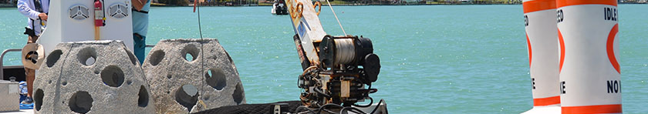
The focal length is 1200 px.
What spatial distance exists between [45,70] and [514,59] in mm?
30015

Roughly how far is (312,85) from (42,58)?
146 inches

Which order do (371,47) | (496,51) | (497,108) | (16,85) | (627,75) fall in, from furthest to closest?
1. (496,51)
2. (627,75)
3. (497,108)
4. (16,85)
5. (371,47)

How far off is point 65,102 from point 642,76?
22842 mm

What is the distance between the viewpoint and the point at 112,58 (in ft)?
36.4

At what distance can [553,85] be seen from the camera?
744 centimetres

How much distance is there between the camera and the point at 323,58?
31.5ft

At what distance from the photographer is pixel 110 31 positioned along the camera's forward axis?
1244cm

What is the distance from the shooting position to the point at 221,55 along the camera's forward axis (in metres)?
12.0

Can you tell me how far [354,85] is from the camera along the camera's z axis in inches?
377

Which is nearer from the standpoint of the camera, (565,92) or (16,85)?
(565,92)

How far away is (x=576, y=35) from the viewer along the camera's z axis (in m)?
6.89

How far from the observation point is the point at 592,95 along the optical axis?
687 centimetres

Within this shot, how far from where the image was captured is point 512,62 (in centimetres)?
3796

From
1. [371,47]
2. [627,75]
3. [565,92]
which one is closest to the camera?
[565,92]

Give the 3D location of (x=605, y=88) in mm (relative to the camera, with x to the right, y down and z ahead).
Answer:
(1626, 185, 6902)

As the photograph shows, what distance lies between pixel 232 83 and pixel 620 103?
218 inches

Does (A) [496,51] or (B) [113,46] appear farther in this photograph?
(A) [496,51]

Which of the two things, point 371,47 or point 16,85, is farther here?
point 16,85

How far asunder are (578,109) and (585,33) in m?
0.44

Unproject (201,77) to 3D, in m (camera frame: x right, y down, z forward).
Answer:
(-1.20, 0.20, 11.70)

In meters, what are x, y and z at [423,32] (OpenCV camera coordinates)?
(5.98, -1.45, 71.68)

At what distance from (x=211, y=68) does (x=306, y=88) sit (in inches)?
81.1
